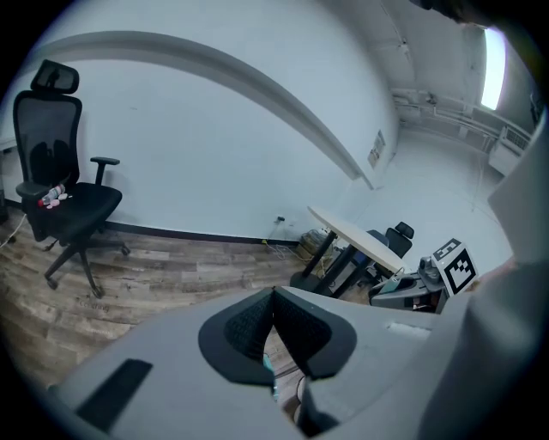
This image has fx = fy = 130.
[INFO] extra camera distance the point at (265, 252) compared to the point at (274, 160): 40 cm
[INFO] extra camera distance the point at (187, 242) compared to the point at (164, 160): 36 cm
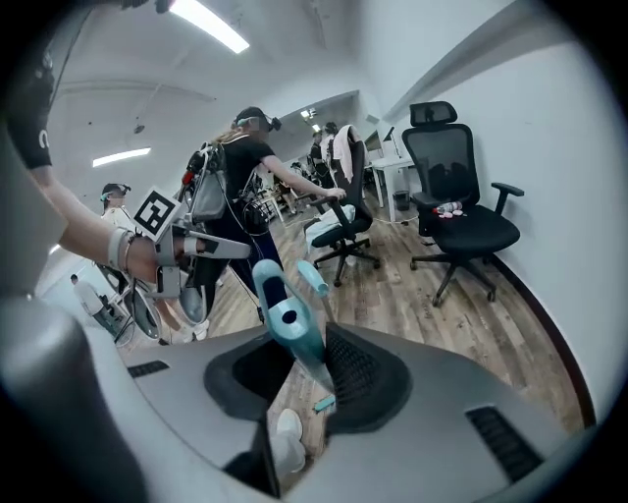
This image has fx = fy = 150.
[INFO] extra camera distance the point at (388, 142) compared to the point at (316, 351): 196 cm
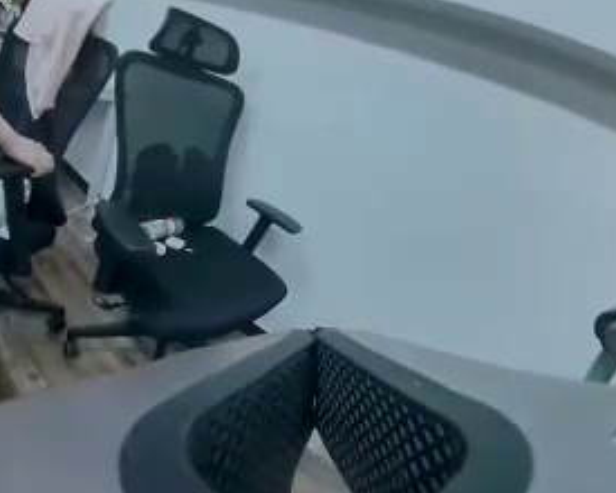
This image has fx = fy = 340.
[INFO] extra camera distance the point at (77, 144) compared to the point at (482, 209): 96 cm
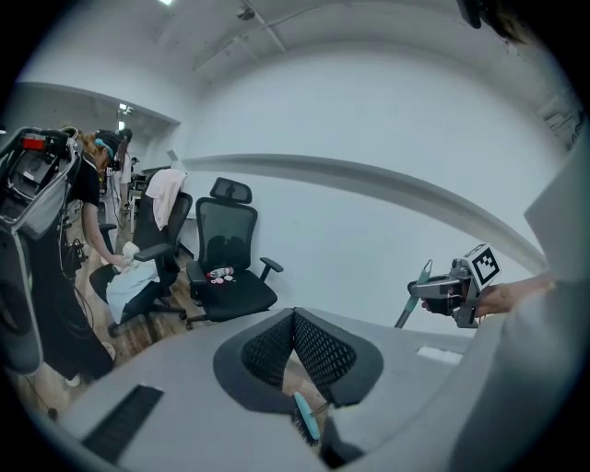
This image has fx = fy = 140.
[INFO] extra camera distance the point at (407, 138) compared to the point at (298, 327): 54 cm
